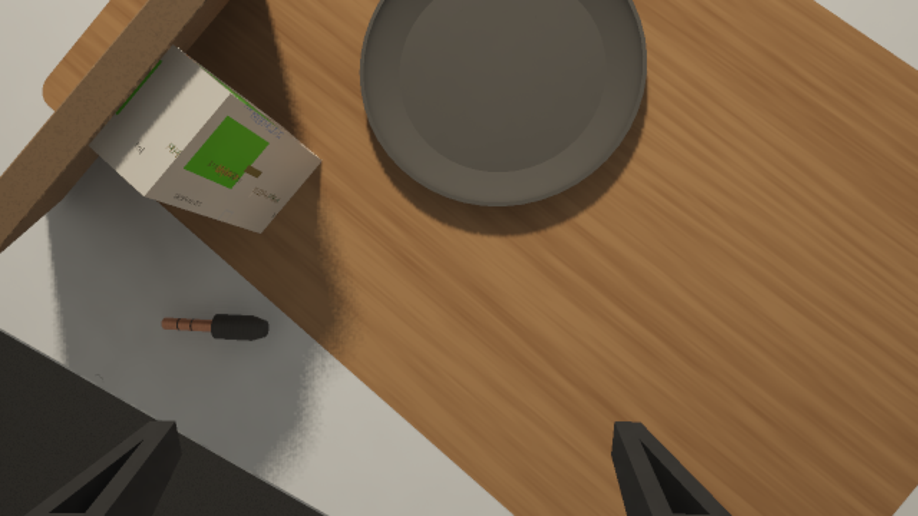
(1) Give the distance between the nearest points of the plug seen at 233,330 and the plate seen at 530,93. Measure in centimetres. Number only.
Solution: 11
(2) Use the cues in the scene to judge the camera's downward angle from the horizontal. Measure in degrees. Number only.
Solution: 81
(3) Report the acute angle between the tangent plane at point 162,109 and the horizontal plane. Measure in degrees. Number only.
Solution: 0
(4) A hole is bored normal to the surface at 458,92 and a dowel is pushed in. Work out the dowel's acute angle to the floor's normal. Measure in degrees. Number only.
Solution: 0
